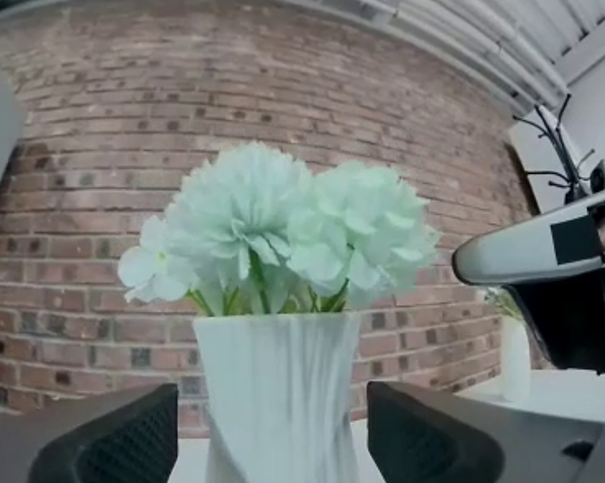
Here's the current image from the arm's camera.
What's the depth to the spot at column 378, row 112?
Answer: Maybe 880 mm.
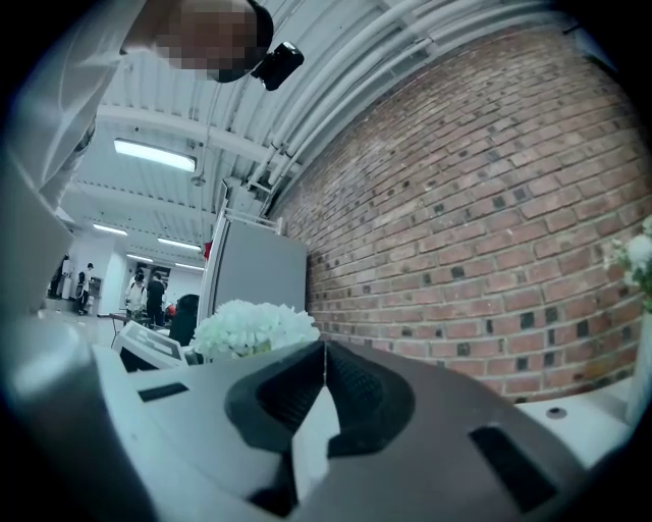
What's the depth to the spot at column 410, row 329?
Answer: Maybe 466 mm.
